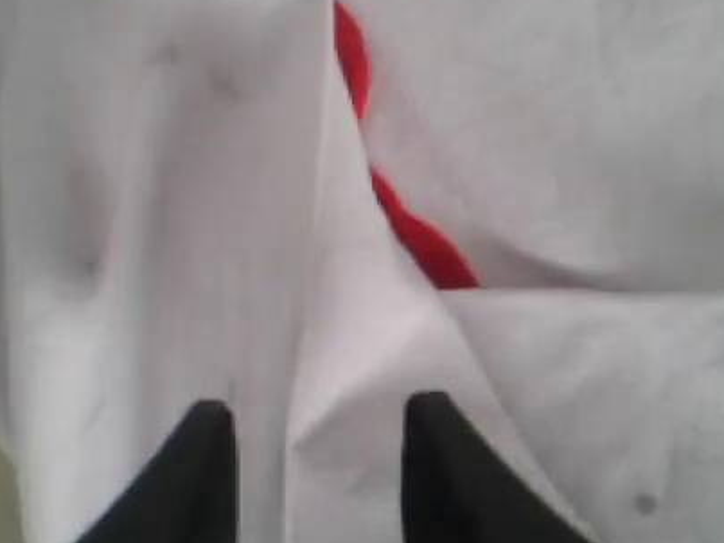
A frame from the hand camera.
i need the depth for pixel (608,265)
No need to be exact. 157 millimeters
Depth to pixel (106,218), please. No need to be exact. 165 millimeters
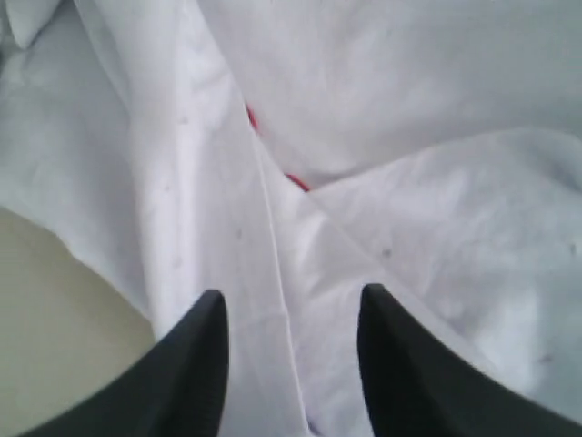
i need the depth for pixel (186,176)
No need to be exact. 222 millimeters
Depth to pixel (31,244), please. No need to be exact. 269 millimeters
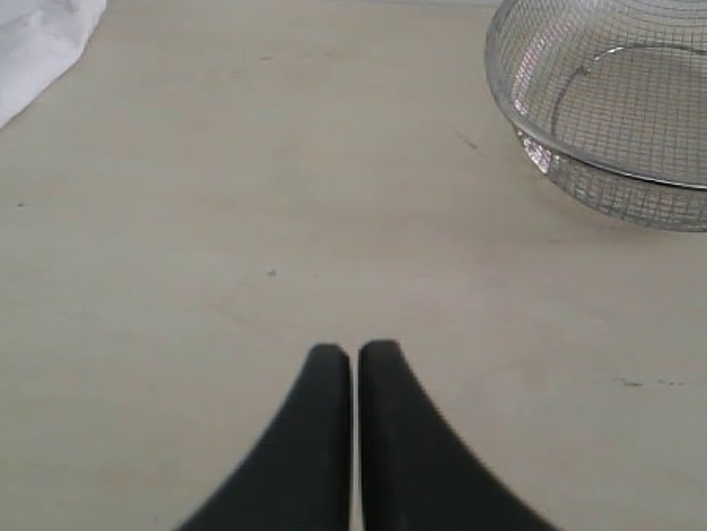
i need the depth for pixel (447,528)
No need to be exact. 72 millimeters
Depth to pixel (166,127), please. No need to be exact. 517 millimeters
